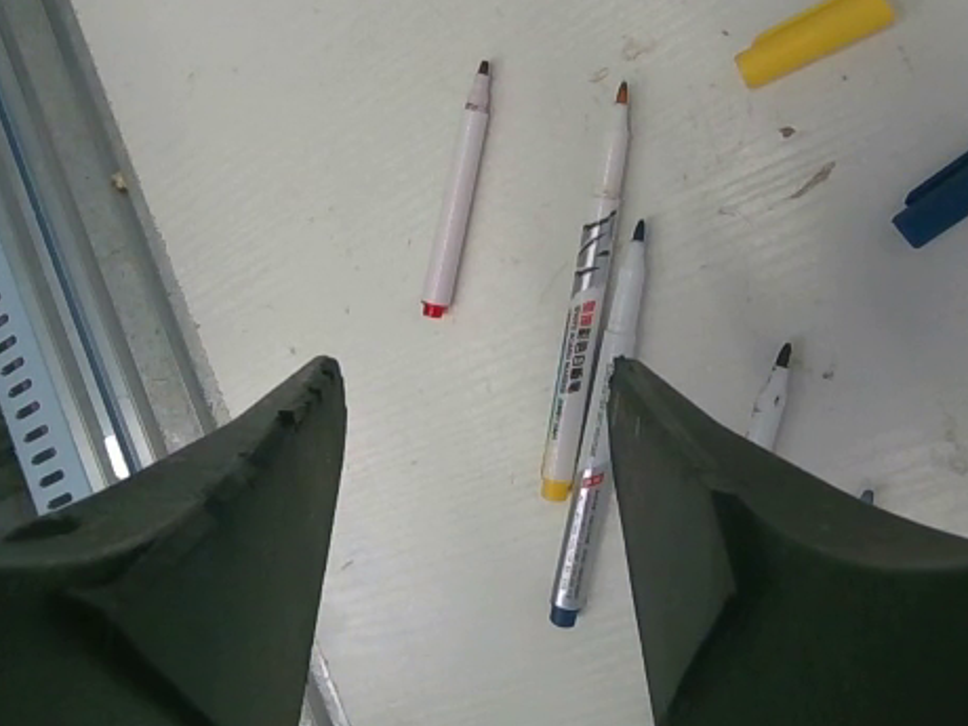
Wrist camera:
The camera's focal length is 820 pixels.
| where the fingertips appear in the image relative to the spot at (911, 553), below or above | Above. |
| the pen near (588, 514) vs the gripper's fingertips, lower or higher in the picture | Lower. |
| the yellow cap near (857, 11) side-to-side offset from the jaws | Right by 0.103 m. |
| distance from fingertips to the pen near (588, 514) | 0.136 m. |
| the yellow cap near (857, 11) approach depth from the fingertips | 0.117 m. |
